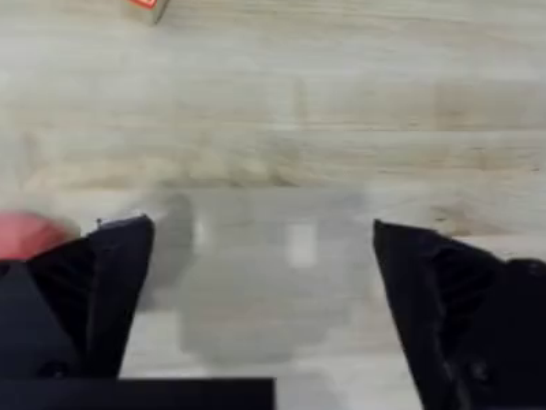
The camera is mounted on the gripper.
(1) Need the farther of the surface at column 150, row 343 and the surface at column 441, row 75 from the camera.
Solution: The surface at column 441, row 75 lies farther out.
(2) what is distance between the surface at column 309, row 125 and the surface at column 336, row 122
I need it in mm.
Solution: roughly 24 mm
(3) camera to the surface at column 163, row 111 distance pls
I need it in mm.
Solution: I'd say 384 mm.
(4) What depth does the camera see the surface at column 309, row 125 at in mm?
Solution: It's 409 mm away.
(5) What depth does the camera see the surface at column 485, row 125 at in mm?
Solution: The depth is 444 mm.
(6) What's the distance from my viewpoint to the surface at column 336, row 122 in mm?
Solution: 414 mm.
